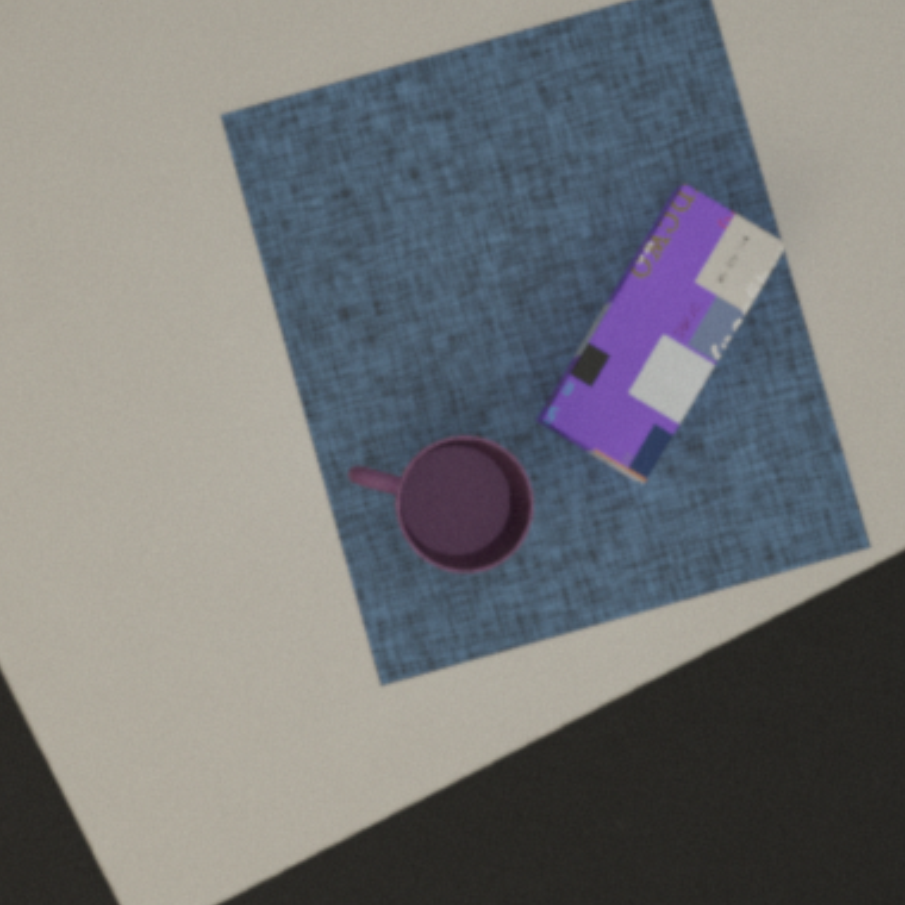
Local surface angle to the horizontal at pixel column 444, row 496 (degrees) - 0°
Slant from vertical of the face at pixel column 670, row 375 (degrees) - 90°
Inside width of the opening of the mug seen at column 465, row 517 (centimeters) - 6.9 centimeters
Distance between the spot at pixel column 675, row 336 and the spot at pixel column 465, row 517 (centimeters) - 15.4 centimeters
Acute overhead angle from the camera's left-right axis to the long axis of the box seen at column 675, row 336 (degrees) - 59°
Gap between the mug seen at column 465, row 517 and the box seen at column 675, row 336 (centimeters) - 2.9 centimeters
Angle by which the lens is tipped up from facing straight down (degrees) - 4°
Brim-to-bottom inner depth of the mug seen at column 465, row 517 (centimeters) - 6.9 centimeters
